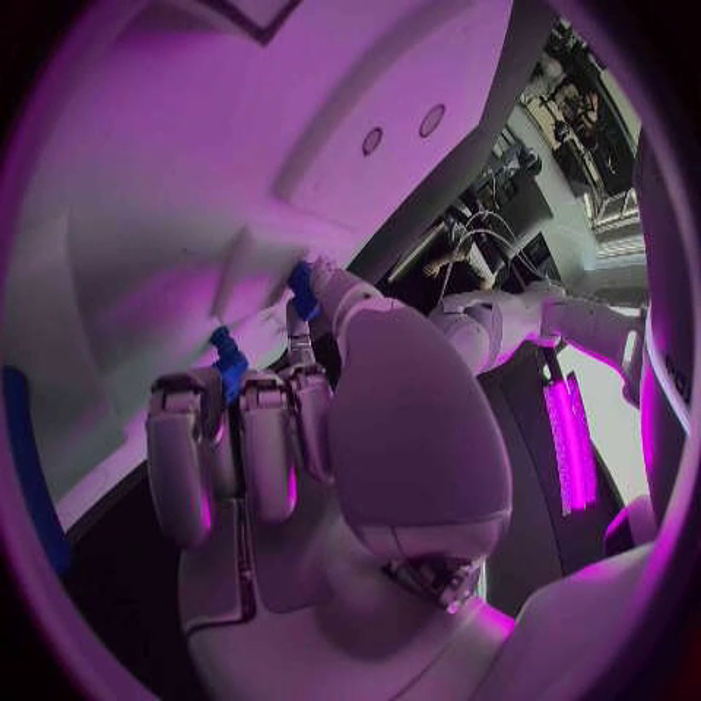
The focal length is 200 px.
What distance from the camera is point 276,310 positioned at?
170mm

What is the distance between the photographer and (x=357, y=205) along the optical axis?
0.12 m

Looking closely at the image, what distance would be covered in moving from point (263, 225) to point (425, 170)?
15.2 centimetres

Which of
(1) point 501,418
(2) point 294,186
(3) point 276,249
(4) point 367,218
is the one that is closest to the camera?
(2) point 294,186

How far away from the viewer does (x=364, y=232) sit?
0.17m

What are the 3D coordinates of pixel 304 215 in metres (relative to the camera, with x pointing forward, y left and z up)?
(0.095, 0.022, 0.058)

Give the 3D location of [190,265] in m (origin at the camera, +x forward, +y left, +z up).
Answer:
(0.062, 0.063, 0.028)

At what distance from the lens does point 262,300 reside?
12.2cm

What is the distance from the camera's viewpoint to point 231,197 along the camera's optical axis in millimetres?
56

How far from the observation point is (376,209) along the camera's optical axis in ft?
0.48

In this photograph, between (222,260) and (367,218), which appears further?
(367,218)

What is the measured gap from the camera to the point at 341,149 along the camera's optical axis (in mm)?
67

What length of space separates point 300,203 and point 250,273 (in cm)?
3.8

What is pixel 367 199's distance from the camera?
12.1 cm

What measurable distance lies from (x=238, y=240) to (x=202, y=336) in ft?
0.20

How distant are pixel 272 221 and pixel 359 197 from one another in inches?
2.41

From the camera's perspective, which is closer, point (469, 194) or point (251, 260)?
point (251, 260)
